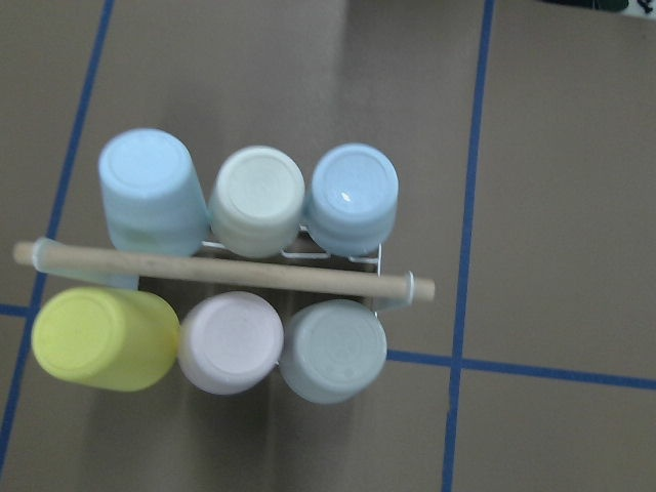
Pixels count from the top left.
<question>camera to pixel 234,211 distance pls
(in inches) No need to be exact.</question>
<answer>Pixel 234,211 sits about 12 in away.</answer>
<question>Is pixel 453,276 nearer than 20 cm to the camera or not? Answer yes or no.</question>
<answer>no</answer>
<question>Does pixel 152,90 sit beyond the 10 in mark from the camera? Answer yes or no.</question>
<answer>yes</answer>
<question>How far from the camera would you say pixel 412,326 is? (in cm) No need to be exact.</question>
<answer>I'd estimate 45 cm.</answer>
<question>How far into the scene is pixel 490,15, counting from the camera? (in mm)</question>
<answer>I'd estimate 509 mm.</answer>
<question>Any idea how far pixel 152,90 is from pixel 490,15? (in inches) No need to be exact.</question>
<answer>approx 14 in</answer>
